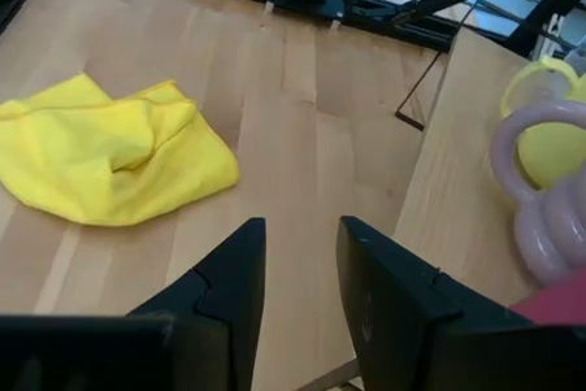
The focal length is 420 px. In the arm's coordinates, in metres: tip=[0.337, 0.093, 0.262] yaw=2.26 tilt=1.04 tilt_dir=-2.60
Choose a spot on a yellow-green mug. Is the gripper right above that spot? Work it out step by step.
Yellow-green mug: pixel (573, 146)
Going straight down, the gripper lands: below the picture
Error right in the picture ~ 0.221 m
Error up in the picture ~ 0.131 m
Picture right, in the arm's axes = (cos(yaw), sin(yaw)) = (cos(2.26), sin(2.26)) = (-0.636, 0.772)
Picture up, in the arm's axes = (-sin(yaw), cos(yaw)) = (-0.772, -0.636)
Move = error right * picture right + error up * picture up = 0.221 * (-0.636, 0.772) + 0.131 * (-0.772, -0.636) = (-0.242, 0.087) m
New position = tip + move = (0.337, 0.093) + (-0.242, 0.087) = (0.095, 0.180) m
Distance to move = sqrt((-0.242)**2 + 0.087**2) = 0.257 m
Lined up (within 0.02 m)? 0.257 >= 0.02, so no
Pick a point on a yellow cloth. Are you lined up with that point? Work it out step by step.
Yellow cloth: pixel (101, 159)
Going straight down, the gripper lands: below the picture
Error right in the picture ~ -0.102 m
Error up in the picture ~ 0.169 m
Picture right, in the arm's axes = (cos(yaw), sin(yaw)) = (cos(2.26), sin(2.26)) = (-0.636, 0.772)
Picture up, in the arm's axes = (-sin(yaw), cos(yaw)) = (-0.772, -0.636)
Move = error right * picture right + error up * picture up = -0.102 * (-0.636, 0.772) + 0.169 * (-0.772, -0.636) = (-0.066, -0.186) m
New position = tip + move = (0.337, 0.093) + (-0.066, -0.186) = (0.271, -0.093) m
Distance to move = sqrt((-0.066)**2 + (-0.186)**2) = 0.197 m
Lined up (within 0.02 m)? 0.197 >= 0.02, so no
